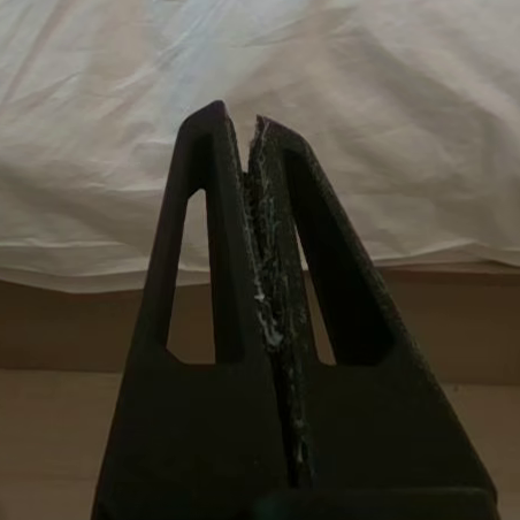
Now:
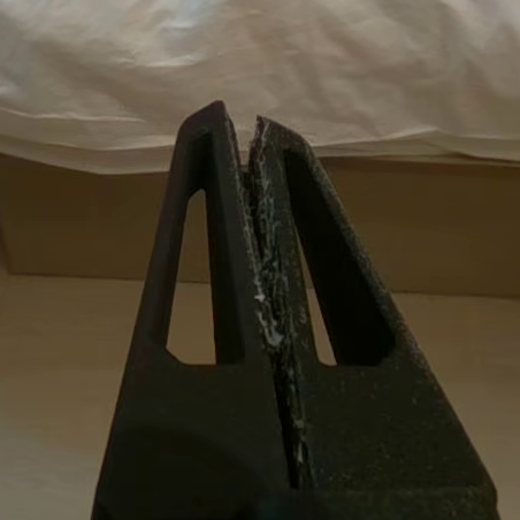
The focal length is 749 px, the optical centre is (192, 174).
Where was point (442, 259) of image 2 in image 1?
[469, 350]
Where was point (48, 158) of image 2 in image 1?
[11, 276]
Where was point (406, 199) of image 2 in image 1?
[430, 292]
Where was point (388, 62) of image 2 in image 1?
[417, 178]
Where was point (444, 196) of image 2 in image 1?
[474, 288]
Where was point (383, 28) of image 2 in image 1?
[412, 139]
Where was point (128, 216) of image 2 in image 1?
[112, 312]
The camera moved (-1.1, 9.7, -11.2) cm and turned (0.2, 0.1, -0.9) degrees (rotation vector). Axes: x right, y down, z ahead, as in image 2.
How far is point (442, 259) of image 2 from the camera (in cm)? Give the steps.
Match in image 1: (469, 350)
Lens distortion: small
Without the rotation = (469, 350) rotated by (-0.2, -0.1, 0.9) degrees = (465, 357)
Parallax in y = 357 - 259 = 98 px
Pixels from centre = 357 - 174 = 183 px
Depth = (focal length * move down - pixels from centre * move ahead) / parallax = (749 * 9.7 - 183 * (-11.2)) / 98 = (7265.3 - (-2049.6)) / 98 = 9314.9 / 98 = 95.0 cm
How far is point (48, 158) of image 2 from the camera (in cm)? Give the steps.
Match in image 1: (11, 276)
Lens distortion: small
Without the rotation = (11, 276) rotated by (-0.2, -0.1, 0.9) degrees = (8, 276)
Parallax in y = 276 - 158 = 118 px
Pixels from centre = 276 - 174 = 102 px
Depth = (focal length * move down - pixels from centre * move ahead) / parallax = (749 * 9.7 - 102 * (-11.2)) / 118 = (7265.3 - (-1142.4)) / 118 = 8407.7 / 118 = 71.3 cm
